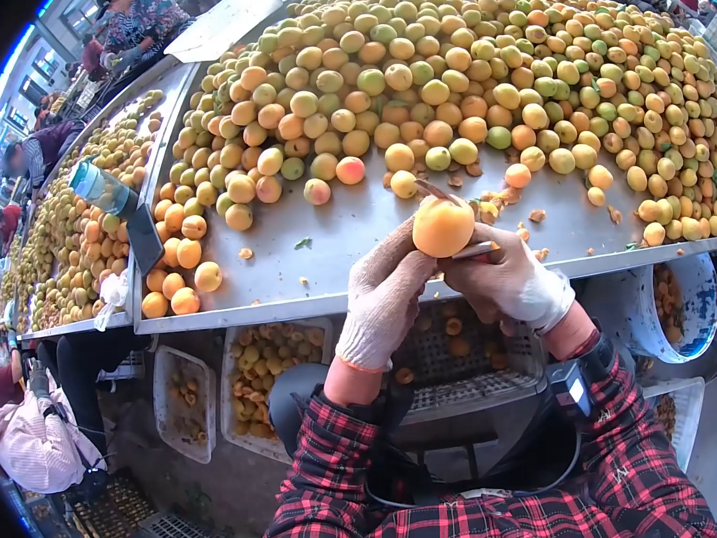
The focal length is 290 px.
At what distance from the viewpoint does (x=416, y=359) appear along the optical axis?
0.761 metres

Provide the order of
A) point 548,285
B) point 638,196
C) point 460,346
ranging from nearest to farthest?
point 548,285 → point 638,196 → point 460,346

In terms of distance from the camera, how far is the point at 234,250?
50.5 cm

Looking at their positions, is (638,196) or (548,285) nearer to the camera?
(548,285)

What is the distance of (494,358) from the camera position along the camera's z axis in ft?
2.303

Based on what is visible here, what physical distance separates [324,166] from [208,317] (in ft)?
1.003

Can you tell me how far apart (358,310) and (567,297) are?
19.4 centimetres

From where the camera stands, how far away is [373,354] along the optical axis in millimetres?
256

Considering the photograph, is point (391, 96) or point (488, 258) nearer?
point (488, 258)

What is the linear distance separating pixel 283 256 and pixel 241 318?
124 millimetres

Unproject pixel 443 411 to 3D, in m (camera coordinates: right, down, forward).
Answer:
(0.146, 0.257, 0.468)

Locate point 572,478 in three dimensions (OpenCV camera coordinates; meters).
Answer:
(0.275, 0.285, 0.239)

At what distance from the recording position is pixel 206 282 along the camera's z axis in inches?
18.07

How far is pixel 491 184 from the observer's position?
17.91 inches

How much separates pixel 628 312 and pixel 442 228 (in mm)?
595

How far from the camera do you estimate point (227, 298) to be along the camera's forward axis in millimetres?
483

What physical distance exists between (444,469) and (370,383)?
0.640m

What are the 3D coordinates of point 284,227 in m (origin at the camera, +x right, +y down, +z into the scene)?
(-0.129, -0.070, 0.493)

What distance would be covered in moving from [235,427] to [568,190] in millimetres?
1038

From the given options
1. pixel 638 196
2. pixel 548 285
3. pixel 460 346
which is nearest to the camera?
pixel 548 285

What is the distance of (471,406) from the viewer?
1.501 ft

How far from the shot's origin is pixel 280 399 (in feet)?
1.188
